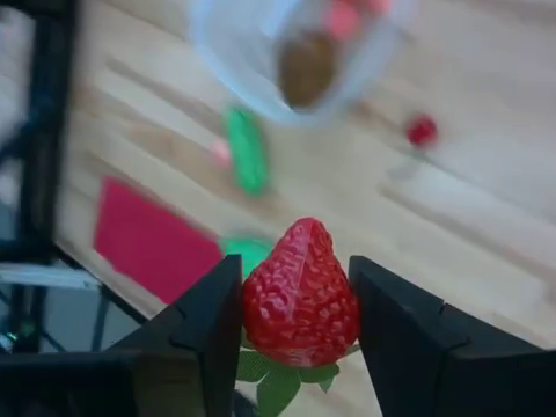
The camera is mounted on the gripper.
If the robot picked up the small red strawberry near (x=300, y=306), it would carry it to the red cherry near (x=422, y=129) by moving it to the right in the frame.
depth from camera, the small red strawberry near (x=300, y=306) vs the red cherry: closer
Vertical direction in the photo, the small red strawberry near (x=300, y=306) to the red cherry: up.
